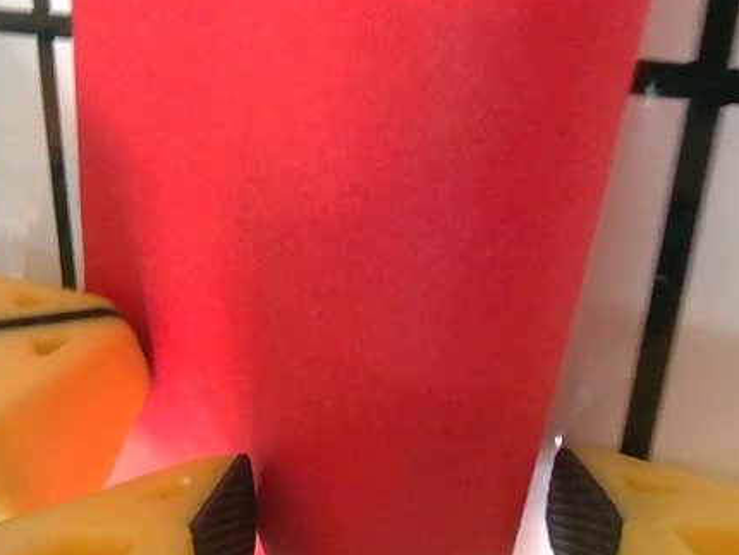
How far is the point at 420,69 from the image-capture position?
80mm

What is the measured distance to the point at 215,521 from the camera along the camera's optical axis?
0.082 meters

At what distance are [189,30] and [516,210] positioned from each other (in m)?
0.053

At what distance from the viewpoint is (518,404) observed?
0.090m

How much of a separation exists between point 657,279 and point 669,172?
0.013 metres

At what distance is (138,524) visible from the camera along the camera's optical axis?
0.237 ft

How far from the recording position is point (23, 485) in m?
0.093

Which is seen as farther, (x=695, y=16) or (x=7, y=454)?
(x=7, y=454)

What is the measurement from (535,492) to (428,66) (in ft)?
0.201

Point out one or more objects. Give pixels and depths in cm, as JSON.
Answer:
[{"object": "red paper", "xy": [358, 160], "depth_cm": 8.8}]

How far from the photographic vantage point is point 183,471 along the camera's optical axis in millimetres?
85

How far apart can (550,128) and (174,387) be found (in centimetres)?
7.9

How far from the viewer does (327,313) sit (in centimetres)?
9.8

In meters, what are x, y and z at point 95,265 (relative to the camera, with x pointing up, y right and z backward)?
(0.002, -0.048, -0.120)

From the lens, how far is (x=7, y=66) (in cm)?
11.5

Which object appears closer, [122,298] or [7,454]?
[7,454]

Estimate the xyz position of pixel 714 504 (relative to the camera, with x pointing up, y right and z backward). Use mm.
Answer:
(-24, 37, -72)

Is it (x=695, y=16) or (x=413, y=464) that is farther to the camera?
(x=413, y=464)
